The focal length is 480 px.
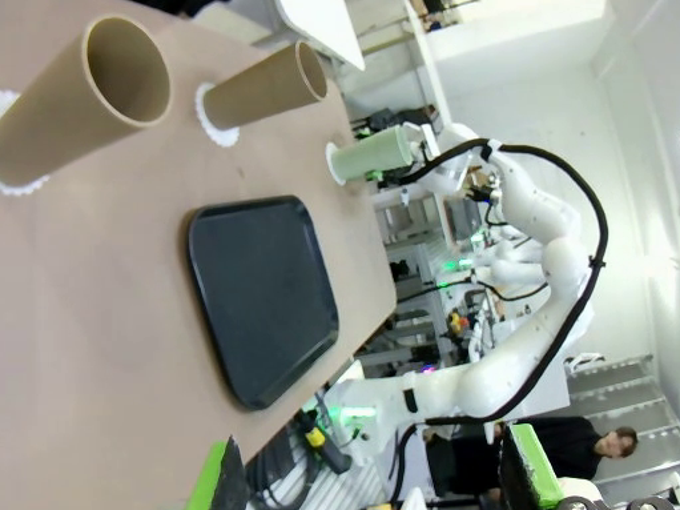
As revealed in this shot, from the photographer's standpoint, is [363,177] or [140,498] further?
[363,177]

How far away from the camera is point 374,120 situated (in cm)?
331.0

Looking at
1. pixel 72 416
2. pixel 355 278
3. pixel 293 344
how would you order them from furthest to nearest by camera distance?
pixel 355 278, pixel 293 344, pixel 72 416

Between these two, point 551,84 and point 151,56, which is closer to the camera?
point 151,56

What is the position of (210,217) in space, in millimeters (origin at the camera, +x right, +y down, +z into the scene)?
(-163, -48, 598)

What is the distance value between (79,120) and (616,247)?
5.458 m

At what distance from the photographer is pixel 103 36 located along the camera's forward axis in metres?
0.295

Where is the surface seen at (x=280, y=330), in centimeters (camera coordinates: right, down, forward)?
(-8.7, 10.9, 69.3)

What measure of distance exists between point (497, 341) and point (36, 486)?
2.584 metres

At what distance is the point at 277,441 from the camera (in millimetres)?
836

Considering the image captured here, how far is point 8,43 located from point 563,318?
1056 millimetres

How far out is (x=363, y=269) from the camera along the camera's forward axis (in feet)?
3.512

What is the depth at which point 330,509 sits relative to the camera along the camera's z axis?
96.9 cm

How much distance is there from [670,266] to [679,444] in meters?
1.639

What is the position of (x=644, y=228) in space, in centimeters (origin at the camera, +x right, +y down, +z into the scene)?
(311.5, -30.0, 429.1)

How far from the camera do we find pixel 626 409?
4161 millimetres

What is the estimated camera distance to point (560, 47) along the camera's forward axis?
13.299ft

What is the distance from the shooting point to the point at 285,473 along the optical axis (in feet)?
2.744

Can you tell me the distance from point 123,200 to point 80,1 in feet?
0.798

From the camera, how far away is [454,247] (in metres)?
2.357

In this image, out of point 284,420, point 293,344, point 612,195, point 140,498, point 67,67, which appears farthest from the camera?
point 612,195

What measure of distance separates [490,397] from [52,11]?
1005 millimetres

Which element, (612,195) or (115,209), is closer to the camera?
(115,209)
